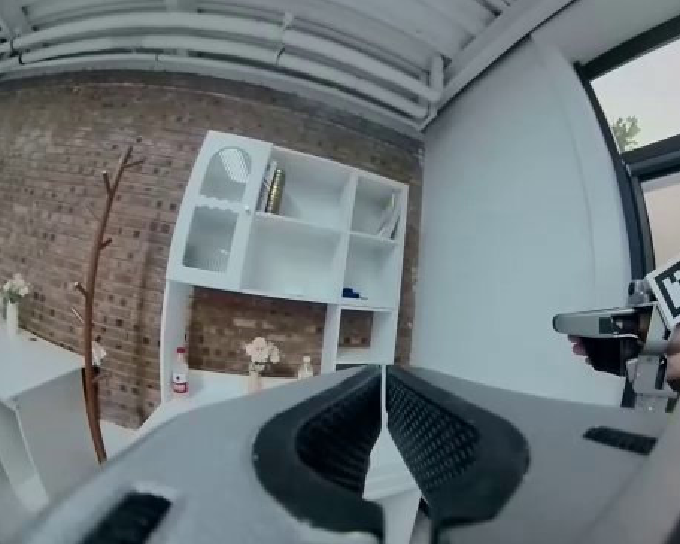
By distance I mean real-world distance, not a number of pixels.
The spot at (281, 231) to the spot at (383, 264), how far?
Approximately 561mm.
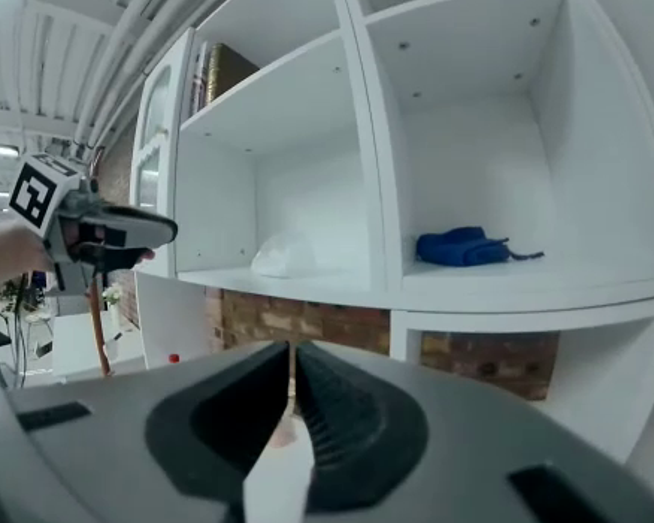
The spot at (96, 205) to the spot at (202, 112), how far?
Approximately 277mm.
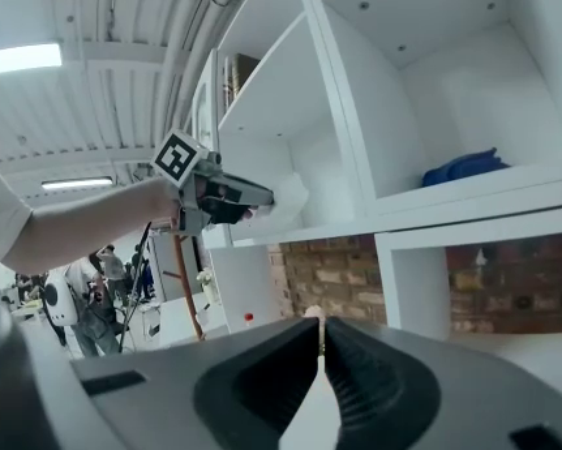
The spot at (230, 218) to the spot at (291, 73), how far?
Approximately 303mm.
